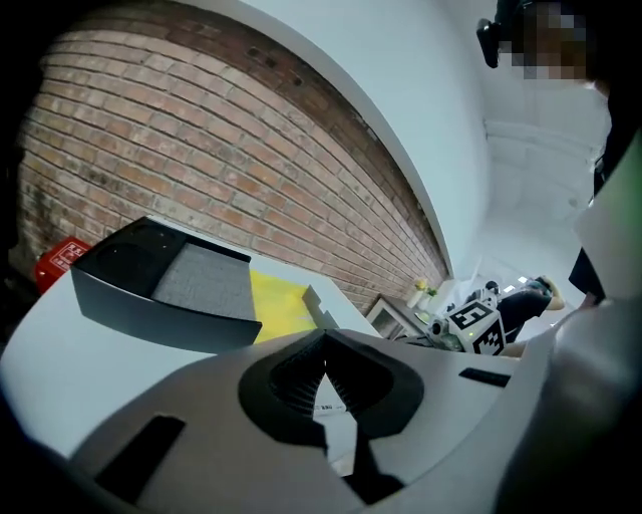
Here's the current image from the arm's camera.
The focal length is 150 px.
Q1. How far is point (351, 169) from where the picture was taken? Reply in plain English.
A1. Point (351, 169) appears at a camera distance of 589 millimetres.

Q2. How much larger is the depth of point (421, 229) than that of point (413, 127)? Reply in plain English.
A2. Behind point (413, 127), at a greater camera distance, sits point (421, 229), by 601 millimetres.

Q3. Depth check: is point (421, 252) in front of point (240, 162) from the camera's point of view?
A3. nope

Q4. Which has the larger distance to the camera, point (277, 247) or point (279, 145)? Reply in plain English.
A4. Comparing point (279, 145) and point (277, 247), the more distant object is point (277, 247).

